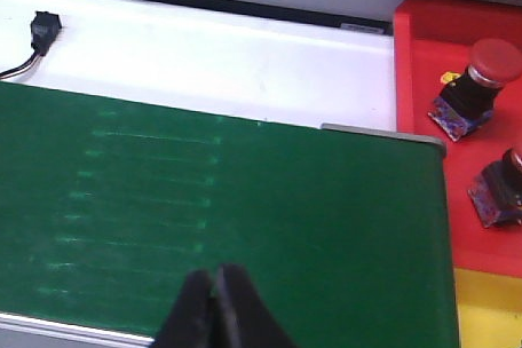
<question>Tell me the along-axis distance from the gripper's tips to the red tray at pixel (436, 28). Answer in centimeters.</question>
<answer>Around 40.3 cm.</answer>
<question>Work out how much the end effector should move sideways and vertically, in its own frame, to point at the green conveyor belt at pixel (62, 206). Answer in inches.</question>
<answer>3.5 in left; 2.6 in down.</answer>
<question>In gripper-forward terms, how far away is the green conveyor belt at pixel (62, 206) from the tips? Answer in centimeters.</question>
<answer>Around 19.1 cm.</answer>
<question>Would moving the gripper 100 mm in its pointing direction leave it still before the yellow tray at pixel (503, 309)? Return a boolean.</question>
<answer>True</answer>
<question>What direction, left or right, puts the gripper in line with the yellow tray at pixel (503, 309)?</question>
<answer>Right.</answer>
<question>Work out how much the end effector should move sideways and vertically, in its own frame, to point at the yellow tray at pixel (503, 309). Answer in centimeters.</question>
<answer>18.2 cm right; 14.7 cm down.</answer>
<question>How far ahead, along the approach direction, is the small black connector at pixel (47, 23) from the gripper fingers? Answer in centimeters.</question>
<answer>Around 39.5 cm.</answer>
